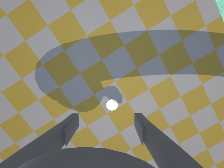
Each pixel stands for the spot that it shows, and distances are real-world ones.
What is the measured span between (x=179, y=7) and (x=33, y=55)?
0.299m

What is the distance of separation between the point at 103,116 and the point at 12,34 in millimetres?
242

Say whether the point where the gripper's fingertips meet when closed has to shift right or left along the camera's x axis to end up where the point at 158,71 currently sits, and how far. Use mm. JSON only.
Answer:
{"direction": "right", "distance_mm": 107}

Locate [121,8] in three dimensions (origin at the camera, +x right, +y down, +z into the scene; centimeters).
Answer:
(1.8, -14.3, 17.6)

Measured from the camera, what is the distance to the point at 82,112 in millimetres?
205

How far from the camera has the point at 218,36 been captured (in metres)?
0.190

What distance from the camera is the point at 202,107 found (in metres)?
0.212

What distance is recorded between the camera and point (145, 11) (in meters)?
0.178

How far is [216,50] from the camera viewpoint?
19.4 centimetres

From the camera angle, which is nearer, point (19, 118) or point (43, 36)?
point (43, 36)

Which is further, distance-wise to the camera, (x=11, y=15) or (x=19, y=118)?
(x=19, y=118)

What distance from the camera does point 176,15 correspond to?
181 mm

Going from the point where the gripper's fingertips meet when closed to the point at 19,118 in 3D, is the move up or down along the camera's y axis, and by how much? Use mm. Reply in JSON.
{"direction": "down", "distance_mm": 24}

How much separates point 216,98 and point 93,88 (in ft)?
0.906

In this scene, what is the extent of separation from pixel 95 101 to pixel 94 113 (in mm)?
28

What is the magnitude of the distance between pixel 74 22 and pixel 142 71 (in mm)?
165

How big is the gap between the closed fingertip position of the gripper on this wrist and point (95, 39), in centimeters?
15.0

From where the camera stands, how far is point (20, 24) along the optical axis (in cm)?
17.4

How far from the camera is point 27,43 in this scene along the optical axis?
0.589ft

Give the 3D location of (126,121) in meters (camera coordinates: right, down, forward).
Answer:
(0.032, 0.085, 0.211)

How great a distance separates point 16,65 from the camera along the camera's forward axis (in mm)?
185

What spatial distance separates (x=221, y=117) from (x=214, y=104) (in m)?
0.041

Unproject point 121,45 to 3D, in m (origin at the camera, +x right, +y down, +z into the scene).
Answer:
(0.018, -0.077, 0.186)

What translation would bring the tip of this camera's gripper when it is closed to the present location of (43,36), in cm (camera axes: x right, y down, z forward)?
(-12.3, -14.3, 4.3)
